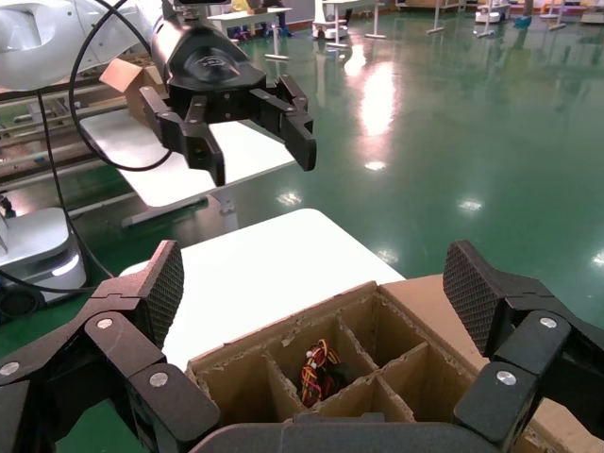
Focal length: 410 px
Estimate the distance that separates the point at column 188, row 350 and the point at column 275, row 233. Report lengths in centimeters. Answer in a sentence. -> The direct distance between the point at column 188, row 350 and the point at column 275, row 233 works out to 44.3 cm.
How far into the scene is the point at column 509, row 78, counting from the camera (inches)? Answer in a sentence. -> The point at column 509, row 78 lies at roughly 174.8 in from the camera.
